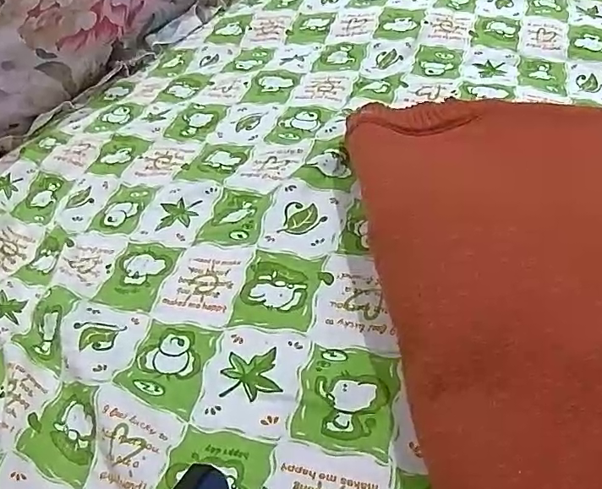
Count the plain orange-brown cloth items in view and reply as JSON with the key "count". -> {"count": 1}
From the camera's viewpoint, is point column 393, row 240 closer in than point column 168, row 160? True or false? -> true
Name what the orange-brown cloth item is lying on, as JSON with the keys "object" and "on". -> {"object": "orange-brown cloth item", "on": "green-and-white patterned sheet"}
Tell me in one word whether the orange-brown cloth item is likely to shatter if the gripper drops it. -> No
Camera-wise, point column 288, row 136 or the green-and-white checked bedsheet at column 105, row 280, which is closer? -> green-and-white checked bedsheet at column 105, row 280
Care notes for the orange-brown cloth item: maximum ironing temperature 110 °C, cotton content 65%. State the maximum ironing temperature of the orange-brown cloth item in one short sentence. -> Its maximum ironing temperature is 110 °C.
